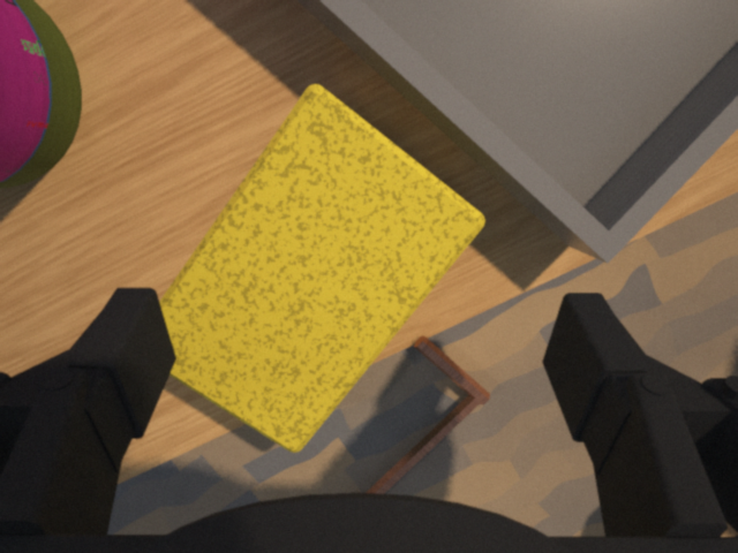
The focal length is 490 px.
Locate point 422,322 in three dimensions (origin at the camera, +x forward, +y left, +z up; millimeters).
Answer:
(163, -18, -15)

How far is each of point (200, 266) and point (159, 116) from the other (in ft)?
0.162

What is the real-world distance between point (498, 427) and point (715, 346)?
79mm

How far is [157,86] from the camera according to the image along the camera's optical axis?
144mm

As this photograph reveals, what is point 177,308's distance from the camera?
13.5 cm

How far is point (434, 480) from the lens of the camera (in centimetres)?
18.0

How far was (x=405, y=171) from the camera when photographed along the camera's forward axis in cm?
12.8

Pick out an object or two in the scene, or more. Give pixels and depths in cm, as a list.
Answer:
- sponge (311, 271): 13.4 cm
- hex key (446, 423): 16.8 cm

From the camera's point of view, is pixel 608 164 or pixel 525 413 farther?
pixel 525 413

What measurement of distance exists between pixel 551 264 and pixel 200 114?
11.9 centimetres

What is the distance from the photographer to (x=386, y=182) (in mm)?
128

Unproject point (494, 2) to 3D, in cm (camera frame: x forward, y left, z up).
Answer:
(13.8, -3.5, 7.7)

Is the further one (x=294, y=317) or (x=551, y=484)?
(x=551, y=484)

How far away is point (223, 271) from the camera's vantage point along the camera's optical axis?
0.436ft

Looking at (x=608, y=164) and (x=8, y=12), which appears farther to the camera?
(x=608, y=164)

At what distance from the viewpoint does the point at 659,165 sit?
0.437 ft

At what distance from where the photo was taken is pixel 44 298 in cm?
15.8

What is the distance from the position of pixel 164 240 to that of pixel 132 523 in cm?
10.8
